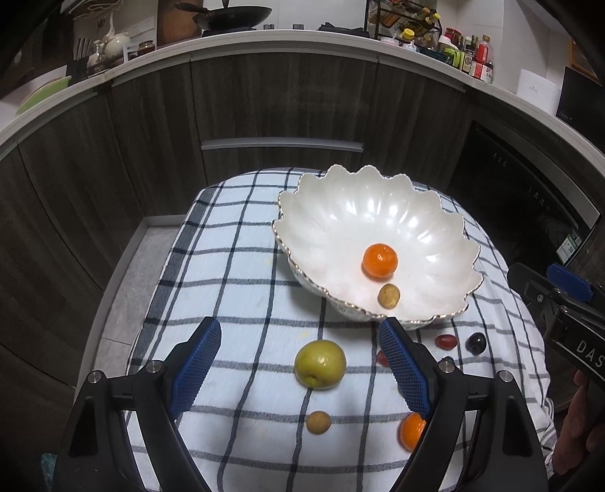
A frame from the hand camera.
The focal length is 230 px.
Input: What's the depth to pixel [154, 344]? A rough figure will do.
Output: 8 inches
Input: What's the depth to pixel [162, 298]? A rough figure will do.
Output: 10 inches
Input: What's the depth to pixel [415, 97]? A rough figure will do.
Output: 23 inches
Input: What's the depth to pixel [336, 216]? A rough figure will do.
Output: 14 inches
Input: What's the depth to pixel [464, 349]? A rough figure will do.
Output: 9 inches
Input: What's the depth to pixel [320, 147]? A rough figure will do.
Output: 29 inches
